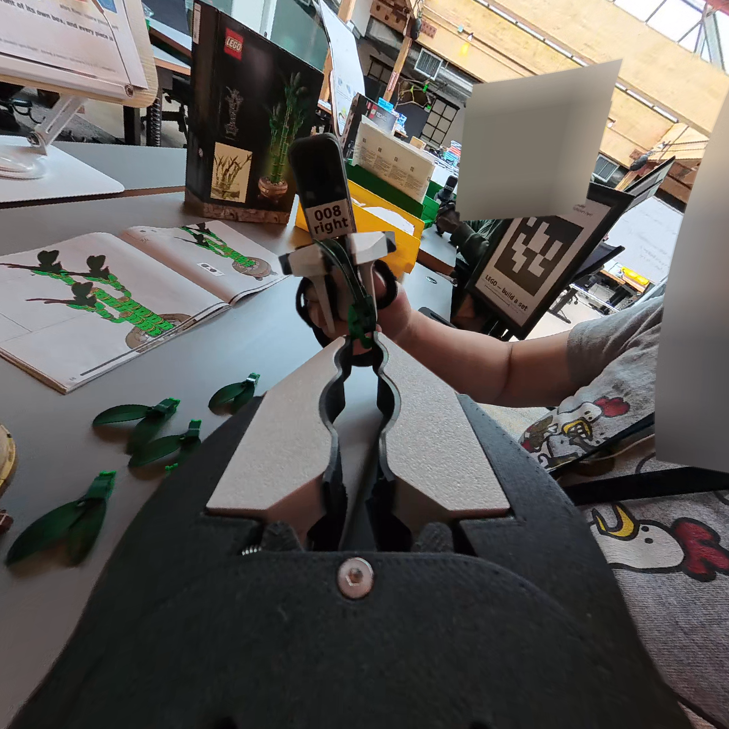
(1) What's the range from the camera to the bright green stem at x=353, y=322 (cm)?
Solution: 14.0 cm.
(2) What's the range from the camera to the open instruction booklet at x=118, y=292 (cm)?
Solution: 33.0 cm.
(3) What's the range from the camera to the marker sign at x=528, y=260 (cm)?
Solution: 68.8 cm.
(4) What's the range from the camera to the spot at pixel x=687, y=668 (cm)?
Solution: 15.4 cm.
